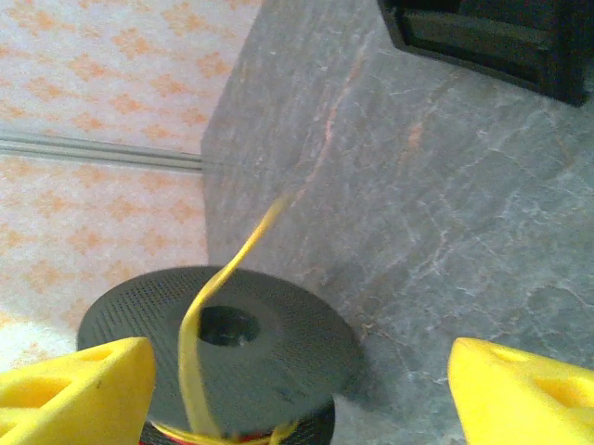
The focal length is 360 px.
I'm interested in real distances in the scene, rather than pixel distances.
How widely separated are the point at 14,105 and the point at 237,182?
42.6cm

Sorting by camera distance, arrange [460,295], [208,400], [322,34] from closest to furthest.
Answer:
[208,400]
[460,295]
[322,34]

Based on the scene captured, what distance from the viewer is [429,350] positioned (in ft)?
0.764

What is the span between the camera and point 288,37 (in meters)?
0.434

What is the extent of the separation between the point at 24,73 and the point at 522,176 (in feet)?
2.321

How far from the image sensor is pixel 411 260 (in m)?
0.250

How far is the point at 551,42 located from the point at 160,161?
79.3 centimetres

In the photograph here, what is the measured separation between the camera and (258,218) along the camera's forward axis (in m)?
0.491

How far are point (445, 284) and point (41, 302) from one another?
68.1 centimetres

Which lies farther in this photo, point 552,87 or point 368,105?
point 368,105

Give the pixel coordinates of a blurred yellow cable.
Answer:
(189, 345)

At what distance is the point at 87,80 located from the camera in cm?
60.3

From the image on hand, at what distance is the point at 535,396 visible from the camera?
6.4 cm

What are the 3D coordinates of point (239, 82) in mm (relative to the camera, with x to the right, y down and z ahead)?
(-98, -223, 585)

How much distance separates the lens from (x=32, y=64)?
1.830 feet

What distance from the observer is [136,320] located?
0.230 meters

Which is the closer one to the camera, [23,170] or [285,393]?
[285,393]

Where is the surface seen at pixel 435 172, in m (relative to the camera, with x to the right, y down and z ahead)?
(0.088, -0.030, 0.235)
